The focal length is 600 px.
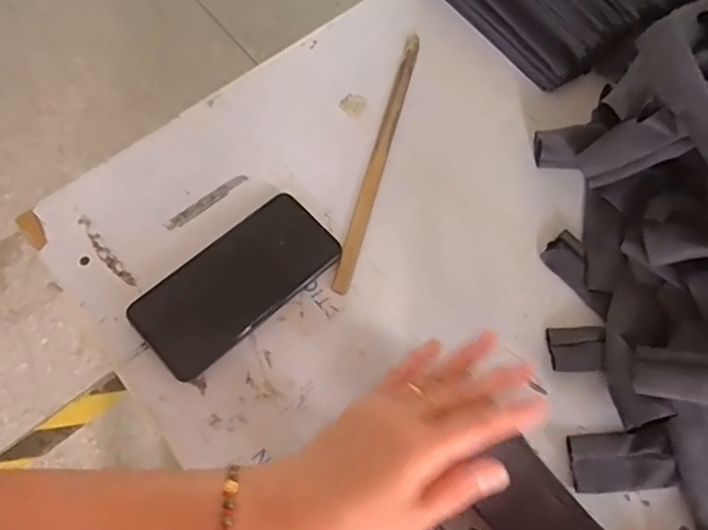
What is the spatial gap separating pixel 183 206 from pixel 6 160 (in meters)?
1.229

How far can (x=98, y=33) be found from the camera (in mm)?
1599

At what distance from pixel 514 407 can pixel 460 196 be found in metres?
0.235

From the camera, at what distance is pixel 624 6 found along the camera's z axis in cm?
54.6

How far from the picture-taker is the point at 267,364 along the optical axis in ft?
1.537

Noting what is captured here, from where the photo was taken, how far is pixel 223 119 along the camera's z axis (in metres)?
0.542

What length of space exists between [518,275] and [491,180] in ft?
0.297

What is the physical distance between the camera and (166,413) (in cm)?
44.9

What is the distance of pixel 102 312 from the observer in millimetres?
481

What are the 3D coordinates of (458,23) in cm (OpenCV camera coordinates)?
(10.3, -23.9, 59.1)

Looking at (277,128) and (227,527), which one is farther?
(277,128)

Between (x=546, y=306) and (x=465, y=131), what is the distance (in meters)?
0.177

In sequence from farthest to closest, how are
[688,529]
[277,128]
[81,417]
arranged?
[81,417], [277,128], [688,529]

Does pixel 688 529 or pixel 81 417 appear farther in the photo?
pixel 81 417

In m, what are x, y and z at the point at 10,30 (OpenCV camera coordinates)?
(-0.943, -0.644, 1.635)

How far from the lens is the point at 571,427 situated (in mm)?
451

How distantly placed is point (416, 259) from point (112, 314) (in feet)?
0.831

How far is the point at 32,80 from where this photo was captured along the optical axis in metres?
1.608

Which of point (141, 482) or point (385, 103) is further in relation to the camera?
point (385, 103)

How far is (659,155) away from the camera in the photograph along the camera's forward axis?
45.9cm

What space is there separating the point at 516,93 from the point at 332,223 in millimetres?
220

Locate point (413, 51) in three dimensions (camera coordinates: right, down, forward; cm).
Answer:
(5.8, -20.7, 57.8)

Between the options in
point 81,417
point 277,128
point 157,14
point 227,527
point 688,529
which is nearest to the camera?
point 227,527
